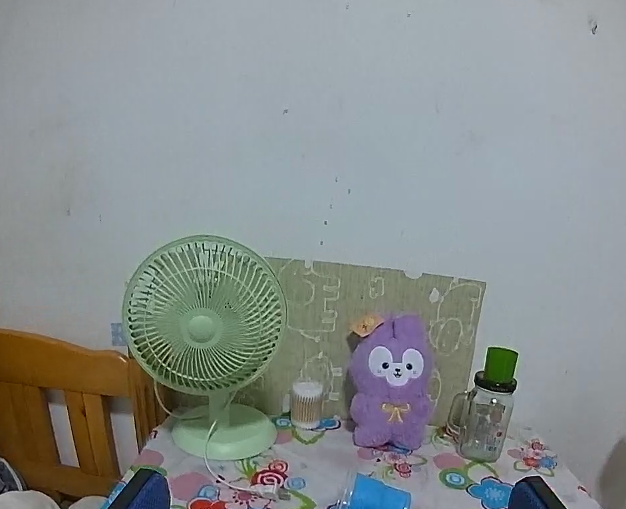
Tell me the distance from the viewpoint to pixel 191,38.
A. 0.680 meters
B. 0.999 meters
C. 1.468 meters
A
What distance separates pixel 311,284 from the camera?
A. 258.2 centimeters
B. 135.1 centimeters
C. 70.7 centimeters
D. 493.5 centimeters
C
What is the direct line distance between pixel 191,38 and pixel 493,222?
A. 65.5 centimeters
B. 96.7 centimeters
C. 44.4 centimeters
A
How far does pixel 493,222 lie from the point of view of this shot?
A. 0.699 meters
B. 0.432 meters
A
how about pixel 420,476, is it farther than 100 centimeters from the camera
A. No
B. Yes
A
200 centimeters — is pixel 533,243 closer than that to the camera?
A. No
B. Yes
B
